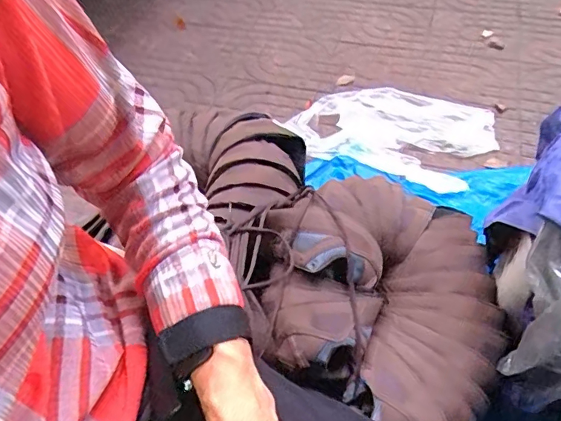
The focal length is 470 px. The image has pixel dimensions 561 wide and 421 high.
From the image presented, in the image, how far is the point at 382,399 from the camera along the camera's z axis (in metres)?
0.573

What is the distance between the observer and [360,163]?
1.033m

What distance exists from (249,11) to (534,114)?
3.027 feet

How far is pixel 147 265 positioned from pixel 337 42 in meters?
1.251

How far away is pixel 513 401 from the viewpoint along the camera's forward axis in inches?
23.30

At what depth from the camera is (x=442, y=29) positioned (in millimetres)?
1401

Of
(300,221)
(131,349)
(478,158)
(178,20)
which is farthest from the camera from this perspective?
(178,20)

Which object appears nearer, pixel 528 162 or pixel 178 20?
pixel 528 162

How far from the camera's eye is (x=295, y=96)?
48.00 inches

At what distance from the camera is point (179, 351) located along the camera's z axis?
28.4 centimetres

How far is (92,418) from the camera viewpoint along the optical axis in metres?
0.302

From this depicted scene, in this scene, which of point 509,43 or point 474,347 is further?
point 509,43

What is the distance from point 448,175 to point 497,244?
31.5 cm

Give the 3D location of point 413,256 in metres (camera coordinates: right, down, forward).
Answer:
(0.201, 0.069, 0.704)

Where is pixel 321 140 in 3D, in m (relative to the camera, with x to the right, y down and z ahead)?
(0.095, -0.161, 1.072)

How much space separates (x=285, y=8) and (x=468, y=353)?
127.3 centimetres

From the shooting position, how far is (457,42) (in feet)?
4.517

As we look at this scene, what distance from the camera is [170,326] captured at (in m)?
0.289

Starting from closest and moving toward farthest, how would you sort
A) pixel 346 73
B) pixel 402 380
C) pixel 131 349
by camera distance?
pixel 131 349 → pixel 402 380 → pixel 346 73

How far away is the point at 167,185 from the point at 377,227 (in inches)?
16.34

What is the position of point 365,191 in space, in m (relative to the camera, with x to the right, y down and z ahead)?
(0.127, -0.029, 0.699)

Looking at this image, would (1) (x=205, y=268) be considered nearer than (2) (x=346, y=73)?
Yes

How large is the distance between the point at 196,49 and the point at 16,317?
4.191ft
